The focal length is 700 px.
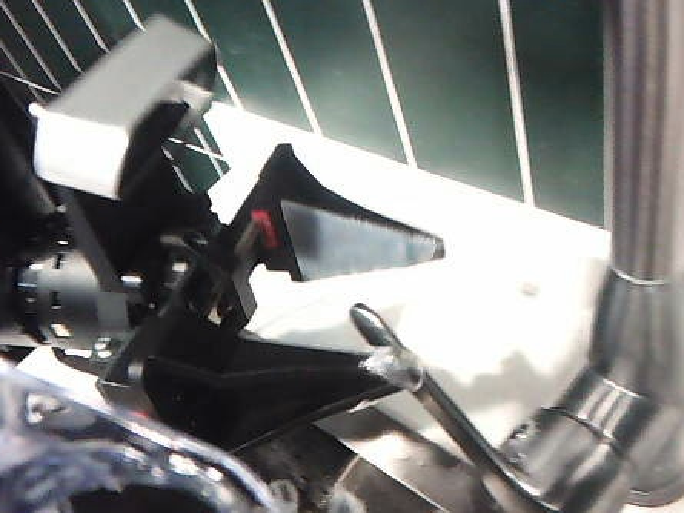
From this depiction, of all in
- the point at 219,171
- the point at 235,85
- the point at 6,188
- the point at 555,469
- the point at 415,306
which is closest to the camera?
the point at 555,469

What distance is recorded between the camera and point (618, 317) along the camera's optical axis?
0.23 metres

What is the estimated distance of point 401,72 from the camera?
0.35 meters

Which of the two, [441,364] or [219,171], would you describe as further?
[219,171]

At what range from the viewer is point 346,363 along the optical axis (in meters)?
0.23

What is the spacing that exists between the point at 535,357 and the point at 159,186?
0.689ft

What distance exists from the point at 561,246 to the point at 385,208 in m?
0.12

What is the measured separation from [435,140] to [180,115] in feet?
0.58

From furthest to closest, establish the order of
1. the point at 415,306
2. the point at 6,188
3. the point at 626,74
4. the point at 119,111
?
the point at 415,306
the point at 6,188
the point at 119,111
the point at 626,74

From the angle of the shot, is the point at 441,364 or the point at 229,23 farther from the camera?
the point at 229,23

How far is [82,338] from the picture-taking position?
274 mm

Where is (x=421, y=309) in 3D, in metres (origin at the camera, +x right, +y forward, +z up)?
(0.047, 0.405, -0.031)

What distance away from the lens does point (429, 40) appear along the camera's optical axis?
1.052ft

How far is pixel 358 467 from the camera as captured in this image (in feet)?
1.15

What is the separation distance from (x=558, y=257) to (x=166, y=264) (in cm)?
19.6

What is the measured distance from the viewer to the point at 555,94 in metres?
0.29

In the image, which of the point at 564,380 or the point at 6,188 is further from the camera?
the point at 564,380

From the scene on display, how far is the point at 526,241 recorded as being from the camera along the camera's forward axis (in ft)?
1.18

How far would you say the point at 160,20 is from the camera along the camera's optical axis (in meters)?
0.23

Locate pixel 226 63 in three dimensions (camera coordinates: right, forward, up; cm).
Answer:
(-7.5, 46.0, 12.6)

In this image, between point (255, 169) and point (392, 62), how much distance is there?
197mm

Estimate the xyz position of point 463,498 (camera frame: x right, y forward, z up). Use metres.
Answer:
(0.056, 0.322, -0.111)

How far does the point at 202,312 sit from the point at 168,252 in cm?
2.7
